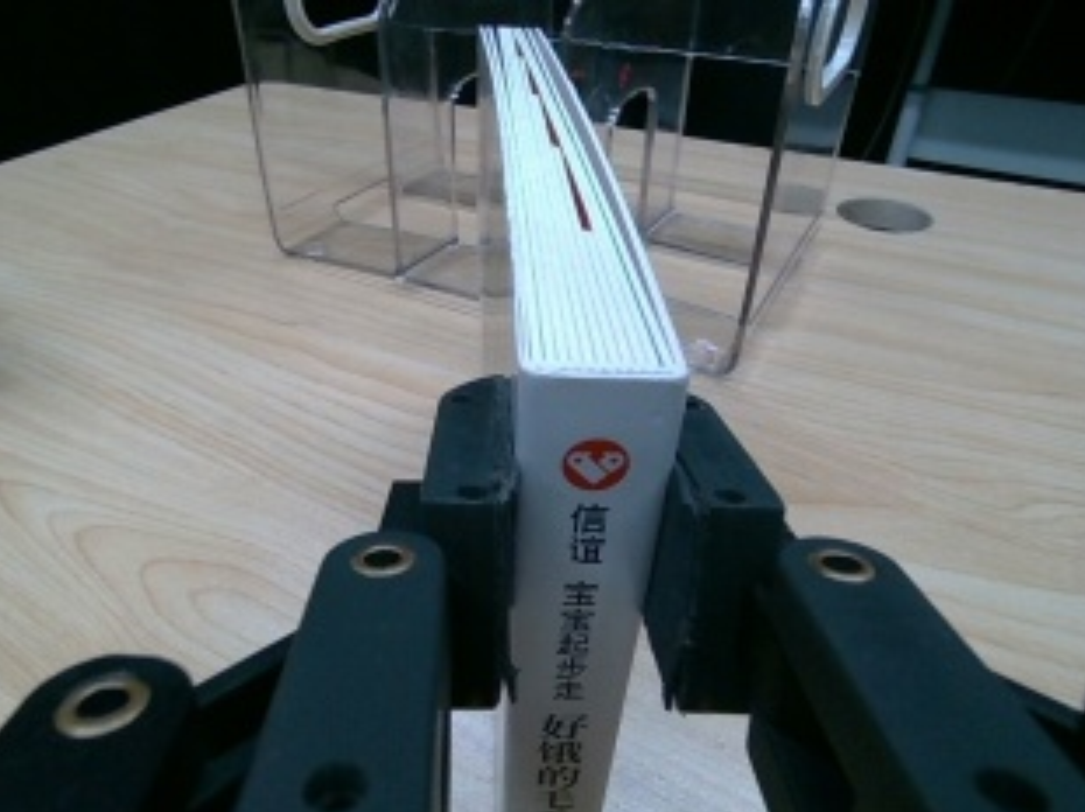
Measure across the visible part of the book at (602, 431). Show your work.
Real size: about 1.7 cm
Edges: (517, 434), (682, 430)
Size in pixels = sqrt((682 - 517)^2 + (434 - 430)^2) = 165 px
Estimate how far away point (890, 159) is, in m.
1.653
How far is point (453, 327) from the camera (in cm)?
33.1
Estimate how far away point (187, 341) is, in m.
0.328
